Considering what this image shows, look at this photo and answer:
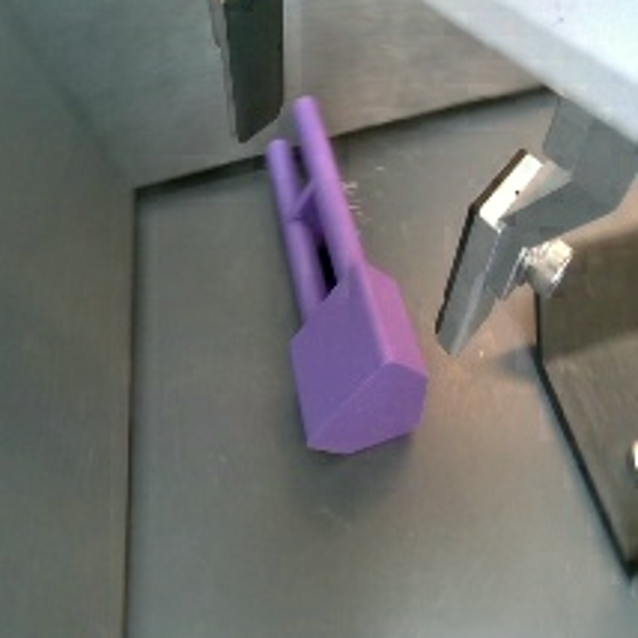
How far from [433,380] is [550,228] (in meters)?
0.141

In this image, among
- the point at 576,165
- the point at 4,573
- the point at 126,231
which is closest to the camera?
the point at 576,165

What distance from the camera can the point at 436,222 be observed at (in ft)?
0.925

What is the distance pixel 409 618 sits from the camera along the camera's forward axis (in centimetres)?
19.4

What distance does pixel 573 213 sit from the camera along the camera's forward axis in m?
0.098

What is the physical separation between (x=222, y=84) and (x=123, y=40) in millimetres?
62

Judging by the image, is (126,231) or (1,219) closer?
(1,219)

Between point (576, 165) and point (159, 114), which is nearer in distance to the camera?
point (576, 165)

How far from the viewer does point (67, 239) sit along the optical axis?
0.789 ft

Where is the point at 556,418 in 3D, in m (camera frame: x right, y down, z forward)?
(0.115, 0.036, 0.226)

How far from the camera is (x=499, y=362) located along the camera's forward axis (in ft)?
0.790

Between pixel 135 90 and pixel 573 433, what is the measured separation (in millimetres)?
283

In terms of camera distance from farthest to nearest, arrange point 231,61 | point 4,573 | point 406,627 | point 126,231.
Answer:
point 126,231 → point 406,627 → point 4,573 → point 231,61

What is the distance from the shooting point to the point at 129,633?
19.6cm

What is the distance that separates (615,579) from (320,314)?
0.150 m

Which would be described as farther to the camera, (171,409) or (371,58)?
(371,58)

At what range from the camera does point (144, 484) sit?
0.731 ft

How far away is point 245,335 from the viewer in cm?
25.5

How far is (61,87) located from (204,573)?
0.231m

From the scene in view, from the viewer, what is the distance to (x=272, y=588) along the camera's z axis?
20.1 centimetres

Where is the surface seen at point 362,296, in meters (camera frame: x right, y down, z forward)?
(0.018, -0.007, 0.196)

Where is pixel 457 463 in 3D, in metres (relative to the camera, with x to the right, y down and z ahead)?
(0.065, 0.051, 0.220)

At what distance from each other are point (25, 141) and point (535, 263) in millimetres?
254
